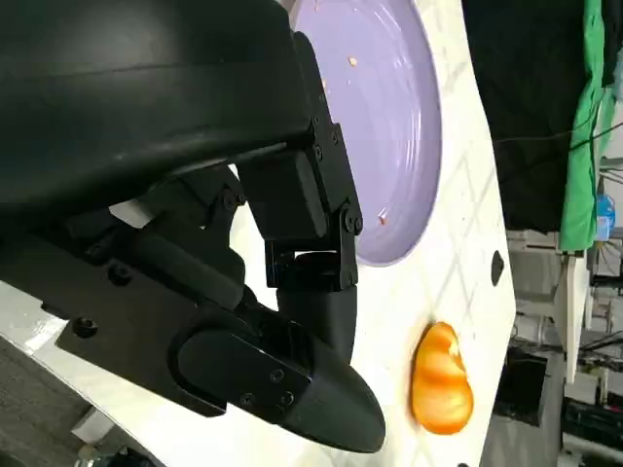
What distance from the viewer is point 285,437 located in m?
0.246

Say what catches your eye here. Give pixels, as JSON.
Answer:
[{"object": "plate", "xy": [389, 126]}]

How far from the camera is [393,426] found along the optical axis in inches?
14.26
